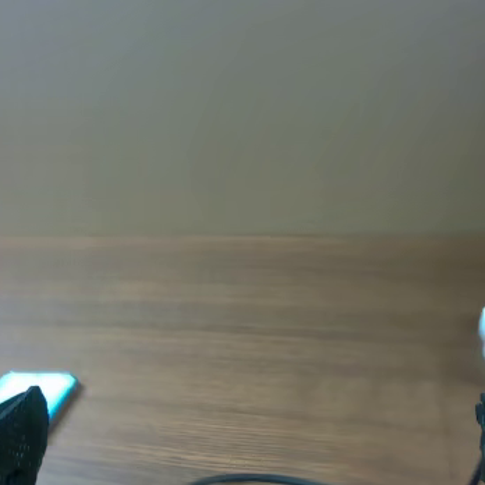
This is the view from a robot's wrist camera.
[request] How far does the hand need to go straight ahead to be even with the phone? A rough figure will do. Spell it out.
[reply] two hundred twenty-two millimetres
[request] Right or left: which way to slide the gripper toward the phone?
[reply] left
